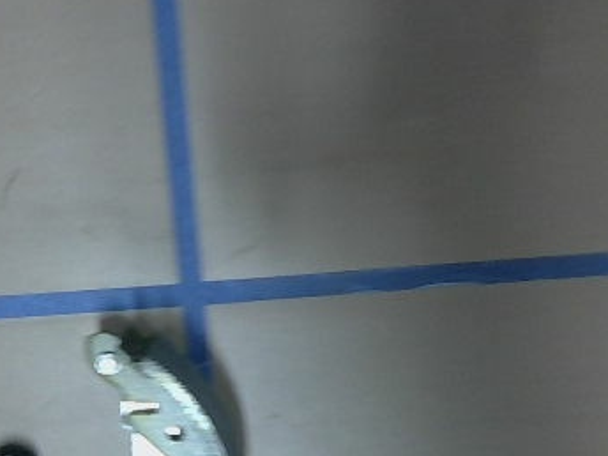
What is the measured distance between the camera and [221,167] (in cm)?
33.1

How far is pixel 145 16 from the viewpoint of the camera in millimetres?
318

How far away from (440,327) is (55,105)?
0.597 feet

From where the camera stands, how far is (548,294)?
1.140 feet

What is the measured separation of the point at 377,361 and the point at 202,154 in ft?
0.376

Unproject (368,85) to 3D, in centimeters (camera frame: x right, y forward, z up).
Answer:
(2.5, 32.7, 5.5)

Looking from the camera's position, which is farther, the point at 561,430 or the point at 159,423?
the point at 561,430

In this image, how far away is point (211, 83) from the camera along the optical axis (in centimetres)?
32.4

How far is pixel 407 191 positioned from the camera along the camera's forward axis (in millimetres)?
336

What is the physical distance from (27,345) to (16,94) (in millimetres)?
105

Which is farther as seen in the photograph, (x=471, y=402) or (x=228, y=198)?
(x=471, y=402)

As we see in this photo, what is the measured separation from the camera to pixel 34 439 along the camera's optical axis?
13.87 inches

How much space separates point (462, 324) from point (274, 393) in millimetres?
85

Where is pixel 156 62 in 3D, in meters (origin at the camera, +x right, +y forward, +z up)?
(-0.057, 0.322, 0.064)

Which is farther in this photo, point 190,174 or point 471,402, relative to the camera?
point 471,402

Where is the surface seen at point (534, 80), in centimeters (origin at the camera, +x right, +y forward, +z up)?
(8.9, 32.9, 5.7)

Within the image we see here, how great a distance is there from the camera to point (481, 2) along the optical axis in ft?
1.058

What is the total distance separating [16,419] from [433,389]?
18.3 cm

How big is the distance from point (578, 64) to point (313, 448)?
192 millimetres

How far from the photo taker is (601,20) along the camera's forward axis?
325 mm

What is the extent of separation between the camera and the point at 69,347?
344 mm
